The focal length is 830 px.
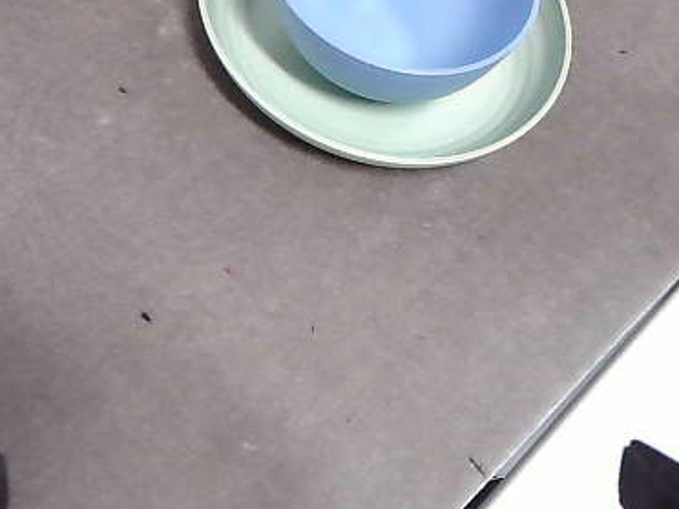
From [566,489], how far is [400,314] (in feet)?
0.345

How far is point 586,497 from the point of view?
364 millimetres

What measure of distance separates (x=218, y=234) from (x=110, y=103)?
0.288ft

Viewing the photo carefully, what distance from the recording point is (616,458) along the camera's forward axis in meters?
0.375

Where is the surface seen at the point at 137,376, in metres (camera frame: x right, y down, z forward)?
(-0.085, 0.052, 0.347)

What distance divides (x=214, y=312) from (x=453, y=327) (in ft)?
0.365

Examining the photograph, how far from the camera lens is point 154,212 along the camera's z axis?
0.382 m

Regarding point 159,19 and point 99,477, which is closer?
point 99,477

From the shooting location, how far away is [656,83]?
0.484 m

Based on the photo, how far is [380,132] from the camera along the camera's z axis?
421 millimetres

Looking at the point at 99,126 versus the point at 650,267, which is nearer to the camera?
the point at 99,126

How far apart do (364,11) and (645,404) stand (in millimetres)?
250

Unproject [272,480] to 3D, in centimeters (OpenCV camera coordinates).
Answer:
(-2.7, 9.3, 33.9)

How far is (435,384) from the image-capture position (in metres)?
0.373

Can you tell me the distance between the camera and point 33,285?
1.167ft

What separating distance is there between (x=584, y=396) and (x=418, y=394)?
8.0cm

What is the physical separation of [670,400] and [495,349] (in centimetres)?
8.6

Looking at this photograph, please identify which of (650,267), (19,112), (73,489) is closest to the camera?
(73,489)

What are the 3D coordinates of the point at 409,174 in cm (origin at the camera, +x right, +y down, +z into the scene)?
(3.6, -4.1, 42.1)

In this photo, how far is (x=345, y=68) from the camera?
1.289 ft

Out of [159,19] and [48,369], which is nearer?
[48,369]

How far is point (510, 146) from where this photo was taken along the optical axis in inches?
17.44

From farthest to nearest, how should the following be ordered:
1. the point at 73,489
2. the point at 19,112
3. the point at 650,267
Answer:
the point at 650,267, the point at 19,112, the point at 73,489
